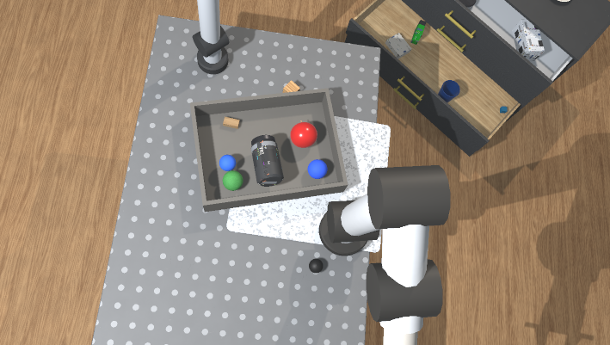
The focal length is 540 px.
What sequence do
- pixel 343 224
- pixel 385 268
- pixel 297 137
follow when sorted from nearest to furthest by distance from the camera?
pixel 385 268 → pixel 343 224 → pixel 297 137

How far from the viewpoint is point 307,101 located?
5.354 ft

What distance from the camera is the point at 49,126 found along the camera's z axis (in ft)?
7.338

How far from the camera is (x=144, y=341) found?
1404 millimetres

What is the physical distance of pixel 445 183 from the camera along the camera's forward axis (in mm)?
917

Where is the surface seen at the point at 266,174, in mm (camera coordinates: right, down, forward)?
(-104, 4, 1459)

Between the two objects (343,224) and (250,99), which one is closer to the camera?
(343,224)

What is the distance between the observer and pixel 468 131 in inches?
87.40

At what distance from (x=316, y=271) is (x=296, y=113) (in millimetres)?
477

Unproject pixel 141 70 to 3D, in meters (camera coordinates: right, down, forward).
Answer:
(-0.701, -0.436, 2.354)

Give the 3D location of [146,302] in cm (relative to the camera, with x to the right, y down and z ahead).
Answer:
(-41.4, 34.0, 143.4)

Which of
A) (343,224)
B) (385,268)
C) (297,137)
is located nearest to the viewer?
(385,268)

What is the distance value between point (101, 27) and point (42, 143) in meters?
0.569

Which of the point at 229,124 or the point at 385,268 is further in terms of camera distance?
the point at 229,124

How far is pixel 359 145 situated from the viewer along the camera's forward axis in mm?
1632

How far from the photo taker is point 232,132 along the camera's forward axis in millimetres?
1596

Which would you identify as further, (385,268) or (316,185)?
(316,185)

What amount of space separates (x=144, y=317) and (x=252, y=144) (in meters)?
0.536

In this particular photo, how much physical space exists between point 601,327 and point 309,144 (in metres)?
1.589

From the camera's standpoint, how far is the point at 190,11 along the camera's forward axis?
2.468 m

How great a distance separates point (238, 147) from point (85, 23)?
1.249 meters

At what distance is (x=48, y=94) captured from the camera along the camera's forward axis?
227.7cm

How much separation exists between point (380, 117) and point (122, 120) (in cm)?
110.5
